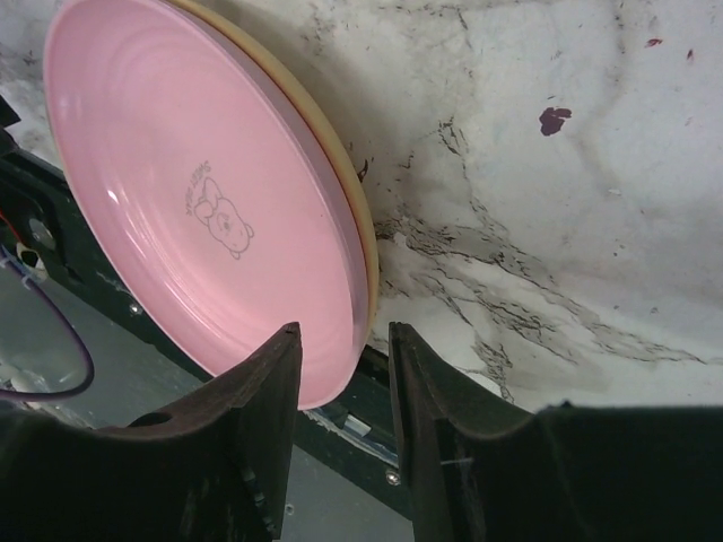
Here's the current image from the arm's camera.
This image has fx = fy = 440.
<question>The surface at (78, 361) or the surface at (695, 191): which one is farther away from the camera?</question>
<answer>The surface at (78, 361)</answer>
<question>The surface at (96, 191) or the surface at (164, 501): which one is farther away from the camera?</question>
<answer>The surface at (96, 191)</answer>
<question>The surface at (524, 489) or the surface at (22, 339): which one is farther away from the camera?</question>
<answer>The surface at (22, 339)</answer>
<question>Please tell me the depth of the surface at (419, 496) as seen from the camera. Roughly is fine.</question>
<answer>About 8 centimeters</answer>
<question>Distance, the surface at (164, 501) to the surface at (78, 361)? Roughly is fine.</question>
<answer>About 59 centimeters</answer>
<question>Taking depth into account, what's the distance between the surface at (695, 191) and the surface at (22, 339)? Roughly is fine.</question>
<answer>About 79 centimeters</answer>
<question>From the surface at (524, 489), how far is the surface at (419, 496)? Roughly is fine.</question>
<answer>About 5 centimeters</answer>
